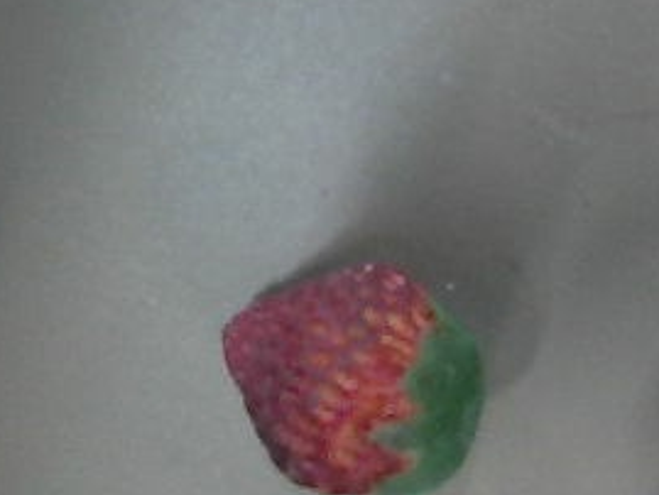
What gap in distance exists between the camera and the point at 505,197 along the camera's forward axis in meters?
0.16

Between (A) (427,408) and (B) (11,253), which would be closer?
(A) (427,408)

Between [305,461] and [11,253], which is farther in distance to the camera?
[11,253]

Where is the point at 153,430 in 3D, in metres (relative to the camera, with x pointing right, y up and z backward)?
(-0.029, -0.030, -0.189)

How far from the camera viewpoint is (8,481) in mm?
198

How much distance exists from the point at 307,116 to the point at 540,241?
0.04 m

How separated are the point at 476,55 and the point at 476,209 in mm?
23

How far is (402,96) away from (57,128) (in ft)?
0.17

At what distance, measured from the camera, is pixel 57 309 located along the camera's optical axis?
7.17 inches

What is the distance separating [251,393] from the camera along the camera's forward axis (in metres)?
0.16

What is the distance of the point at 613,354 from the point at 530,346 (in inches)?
0.47

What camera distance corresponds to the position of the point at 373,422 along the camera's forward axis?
149 millimetres

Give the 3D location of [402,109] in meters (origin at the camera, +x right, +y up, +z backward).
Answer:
(0.010, 0.019, -0.159)

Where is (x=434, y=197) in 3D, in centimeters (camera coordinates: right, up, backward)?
(1.5, 0.7, -16.4)

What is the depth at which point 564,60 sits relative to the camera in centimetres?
15.2

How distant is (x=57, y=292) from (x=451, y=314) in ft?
0.20

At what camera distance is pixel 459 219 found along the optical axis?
16.4 cm

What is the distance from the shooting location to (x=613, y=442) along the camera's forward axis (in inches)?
6.90

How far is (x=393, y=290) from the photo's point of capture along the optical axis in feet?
0.52

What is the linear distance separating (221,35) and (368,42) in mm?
21
